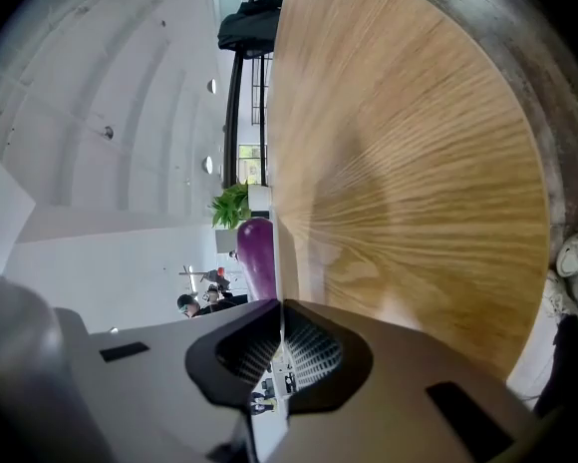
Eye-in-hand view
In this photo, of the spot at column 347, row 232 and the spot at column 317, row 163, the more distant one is the spot at column 317, row 163.
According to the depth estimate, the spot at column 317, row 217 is 160 mm from the camera.
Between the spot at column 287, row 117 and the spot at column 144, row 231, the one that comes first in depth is the spot at column 287, row 117.
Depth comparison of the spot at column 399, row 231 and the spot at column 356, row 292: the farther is the spot at column 356, row 292.
